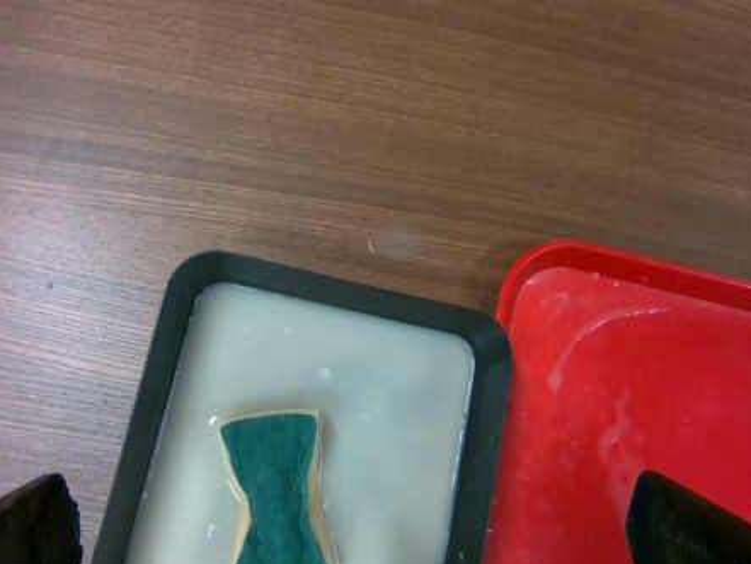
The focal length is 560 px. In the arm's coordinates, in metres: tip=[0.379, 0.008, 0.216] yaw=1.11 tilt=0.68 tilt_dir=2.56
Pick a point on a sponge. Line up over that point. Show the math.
Sponge: pixel (281, 559)
Spot straight below the gripper: (312, 453)
Offset right in the picture ≈ -0.014 m
Offset up in the picture ≈ -0.051 m
Picture right, in the arm's axes = (cos(yaw), sin(yaw)) = (cos(1.11), sin(1.11)) = (0.445, 0.896)
Picture up, in the arm's axes = (-sin(yaw), cos(yaw)) = (-0.896, 0.445)
Move = offset right * picture right + offset up * picture up = -0.014 * (0.445, 0.896) + (-0.051) * (-0.896, 0.445) = (0.039, -0.035) m
New position = tip + move = (0.379, 0.008) + (0.039, -0.035) = (0.418, -0.027) m
Length of the move = sqrt(0.039^2 + (-0.035)^2) = 0.052 m
Lined up before moving (within 0.02 m)? 0.052 >= 0.02, so no
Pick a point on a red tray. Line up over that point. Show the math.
Red tray: pixel (705, 377)
Spot straight below the gripper: (312, 453)
Offset right in the picture ≈ 0.249 m
Offset up in the picture ≈ 0.047 m
Picture right, in the arm's axes = (cos(yaw), sin(yaw)) = (cos(1.11), sin(1.11)) = (0.445, 0.896)
Picture up, in the arm's axes = (-sin(yaw), cos(yaw)) = (-0.896, 0.445)
Move = offset right * picture right + offset up * picture up = 0.249 * (0.445, 0.896) + 0.047 * (-0.896, 0.445) = (0.069, 0.244) m
New position = tip + move = (0.379, 0.008) + (0.069, 0.244) = (0.448, 0.252) m
Length of the move = sqrt(0.069^2 + 0.244^2) = 0.254 m
Lined up before moving (within 0.02 m)? 0.254 >= 0.02, so no
